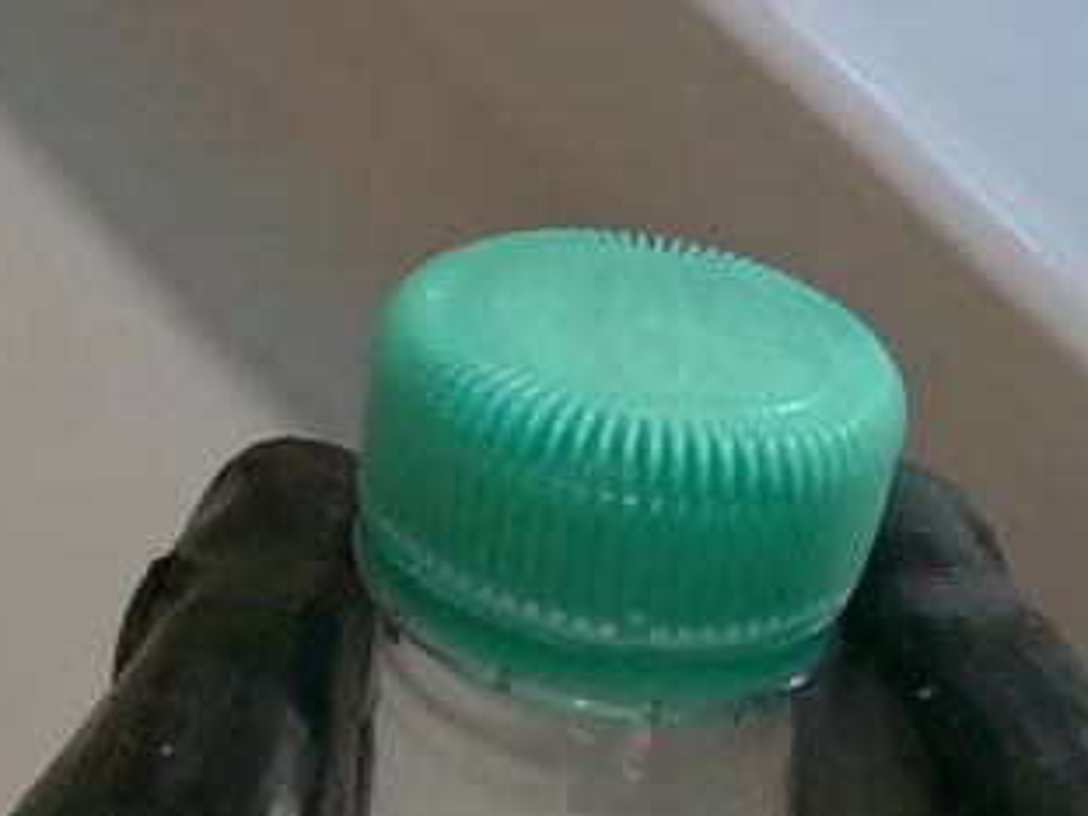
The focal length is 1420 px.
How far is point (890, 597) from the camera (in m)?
0.077
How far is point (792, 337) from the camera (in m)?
0.083
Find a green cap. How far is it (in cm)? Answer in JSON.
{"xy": [631, 457], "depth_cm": 7.0}
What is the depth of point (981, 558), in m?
0.082
